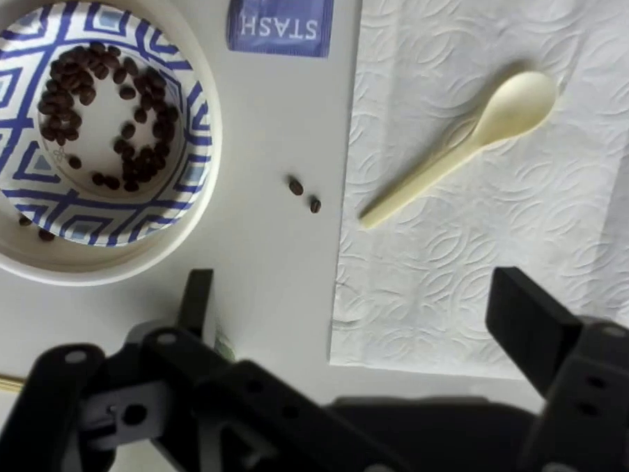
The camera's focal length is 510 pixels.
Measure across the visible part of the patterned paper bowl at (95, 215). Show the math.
Real span ≈ 15.0 cm
Opposite edges: (32, 12), (151, 233)
Apparent span = √((151 - 32)² + (233 - 12)²) = 251 px
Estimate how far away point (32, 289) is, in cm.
40.1
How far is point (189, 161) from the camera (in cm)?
33.0
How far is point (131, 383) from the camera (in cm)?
11.1
